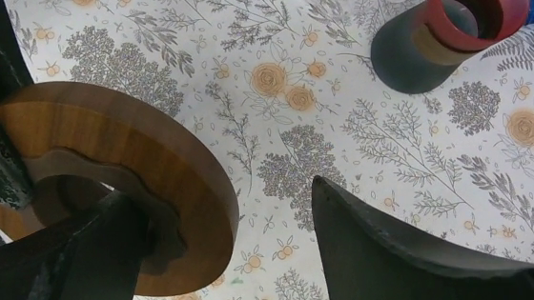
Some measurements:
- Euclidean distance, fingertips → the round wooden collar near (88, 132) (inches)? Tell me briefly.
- Estimated at 2.5 inches.
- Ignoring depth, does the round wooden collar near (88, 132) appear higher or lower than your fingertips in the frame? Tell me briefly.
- In the frame, the round wooden collar near (88, 132) appears higher than the fingertips.
